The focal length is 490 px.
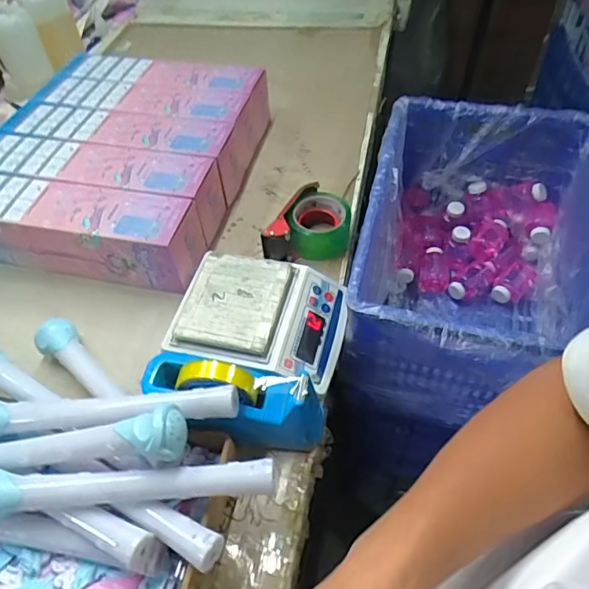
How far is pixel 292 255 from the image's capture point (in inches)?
30.07

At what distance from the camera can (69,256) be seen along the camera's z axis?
2.438ft

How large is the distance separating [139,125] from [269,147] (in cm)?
24.9

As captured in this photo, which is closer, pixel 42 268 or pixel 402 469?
pixel 42 268

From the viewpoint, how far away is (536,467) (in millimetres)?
313

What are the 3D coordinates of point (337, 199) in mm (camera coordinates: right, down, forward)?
(70, -153, 786)

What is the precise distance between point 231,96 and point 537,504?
2.590 ft

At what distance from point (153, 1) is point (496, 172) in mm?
1030

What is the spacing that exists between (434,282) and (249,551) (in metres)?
0.617

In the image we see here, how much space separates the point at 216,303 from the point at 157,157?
0.955 feet

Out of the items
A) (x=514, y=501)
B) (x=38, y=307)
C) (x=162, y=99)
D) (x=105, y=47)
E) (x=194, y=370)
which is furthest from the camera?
(x=105, y=47)

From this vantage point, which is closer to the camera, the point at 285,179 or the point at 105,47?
the point at 285,179

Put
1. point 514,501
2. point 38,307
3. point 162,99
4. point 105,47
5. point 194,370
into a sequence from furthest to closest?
point 105,47
point 162,99
point 38,307
point 194,370
point 514,501

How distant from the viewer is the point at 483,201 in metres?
0.987

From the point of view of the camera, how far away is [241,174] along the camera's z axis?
34.13 inches

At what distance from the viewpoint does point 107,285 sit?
2.524ft

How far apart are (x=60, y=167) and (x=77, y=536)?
552 mm

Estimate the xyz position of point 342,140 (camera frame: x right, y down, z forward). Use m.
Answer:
(0.105, -0.336, 1.062)

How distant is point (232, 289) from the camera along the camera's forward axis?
65.9 cm

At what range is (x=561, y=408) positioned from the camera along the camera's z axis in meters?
0.319

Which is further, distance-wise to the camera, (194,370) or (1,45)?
(1,45)

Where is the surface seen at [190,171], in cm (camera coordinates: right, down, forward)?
(-15.9, -18.9, 75.2)

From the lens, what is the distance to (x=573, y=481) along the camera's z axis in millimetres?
315
